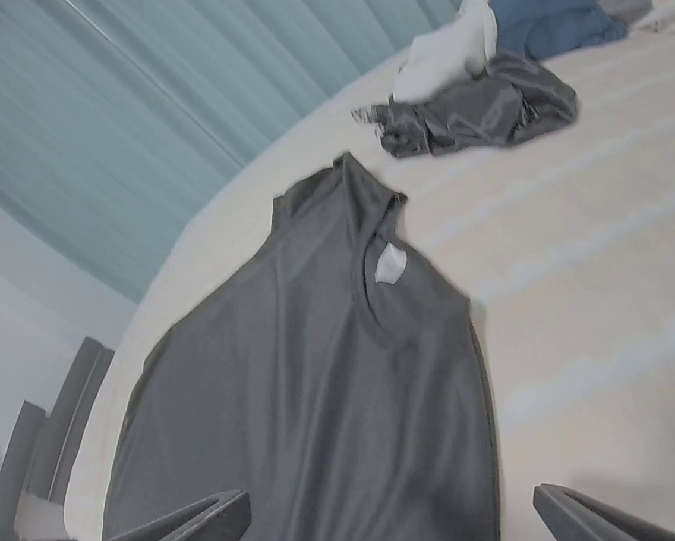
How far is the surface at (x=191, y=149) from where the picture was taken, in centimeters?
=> 170.5 cm
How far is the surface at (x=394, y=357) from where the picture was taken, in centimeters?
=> 18.3 cm
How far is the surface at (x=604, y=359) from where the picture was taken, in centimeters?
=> 10.6 cm
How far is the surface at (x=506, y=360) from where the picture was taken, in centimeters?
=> 14.1 cm
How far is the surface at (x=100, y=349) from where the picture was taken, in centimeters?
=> 206.6 cm
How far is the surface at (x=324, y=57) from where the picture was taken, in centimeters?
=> 139.5 cm
